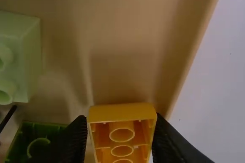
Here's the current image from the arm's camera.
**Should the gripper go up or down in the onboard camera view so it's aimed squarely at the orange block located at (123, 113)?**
Camera frame says up.

